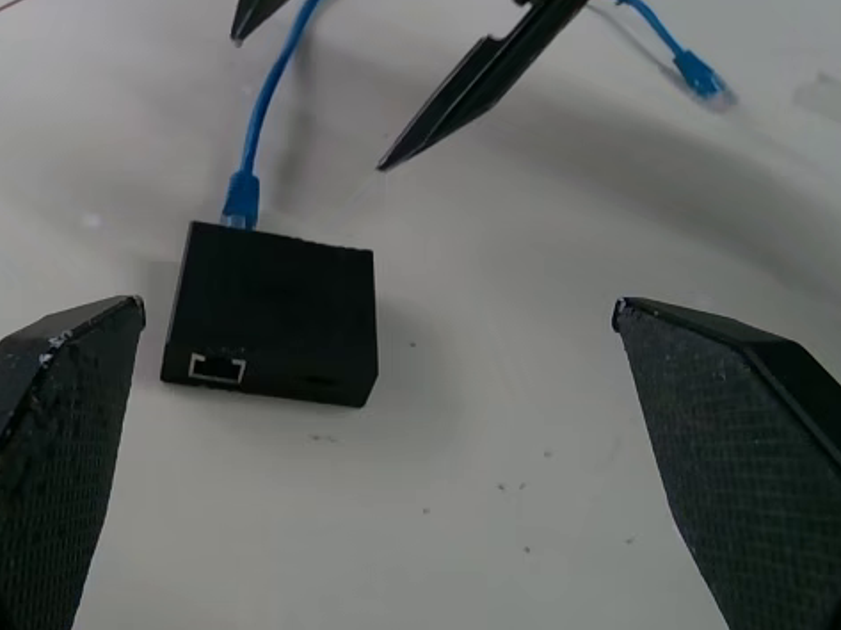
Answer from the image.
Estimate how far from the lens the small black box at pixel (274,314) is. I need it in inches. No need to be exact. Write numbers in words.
Seven inches.
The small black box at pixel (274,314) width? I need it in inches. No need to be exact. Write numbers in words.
Two inches.
